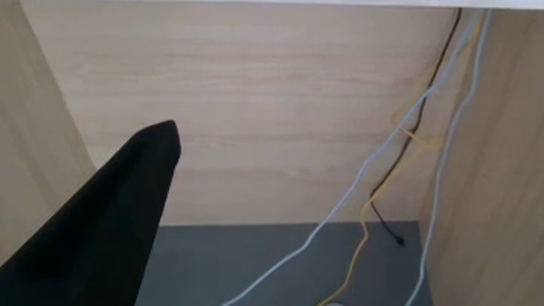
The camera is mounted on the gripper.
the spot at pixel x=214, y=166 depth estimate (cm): 113.7
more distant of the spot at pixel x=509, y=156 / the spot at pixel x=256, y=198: spot at pixel x=256, y=198
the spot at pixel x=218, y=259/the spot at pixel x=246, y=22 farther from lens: spot at pixel x=218, y=259
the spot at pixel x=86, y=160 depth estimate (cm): 109.7
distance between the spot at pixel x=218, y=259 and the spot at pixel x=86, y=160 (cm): 37.3
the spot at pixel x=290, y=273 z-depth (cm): 120.5
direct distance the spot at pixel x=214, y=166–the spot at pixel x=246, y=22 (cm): 37.5
